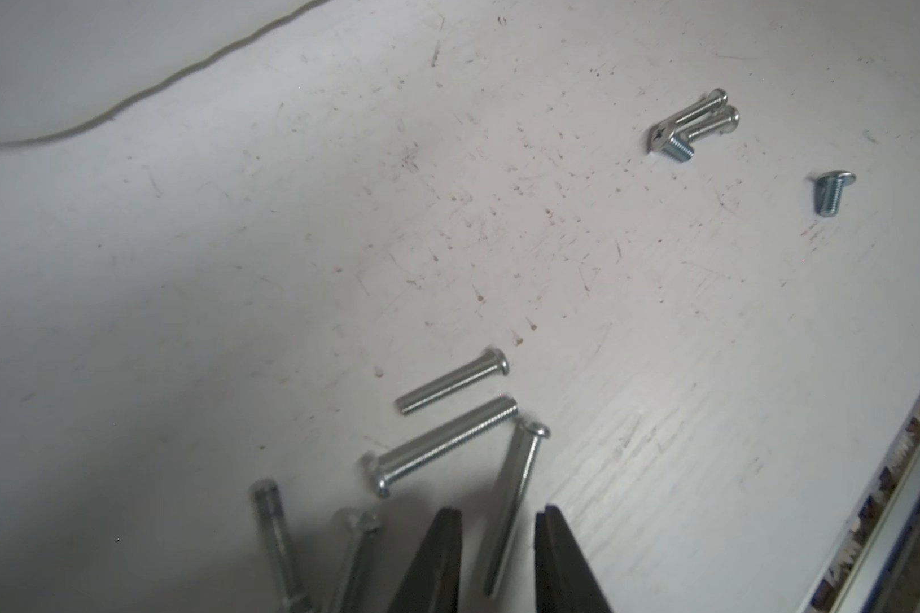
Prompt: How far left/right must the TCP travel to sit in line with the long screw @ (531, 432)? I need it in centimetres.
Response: Right by 0.9 cm.

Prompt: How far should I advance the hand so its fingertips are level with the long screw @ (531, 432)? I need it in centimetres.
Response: Around 2.2 cm.

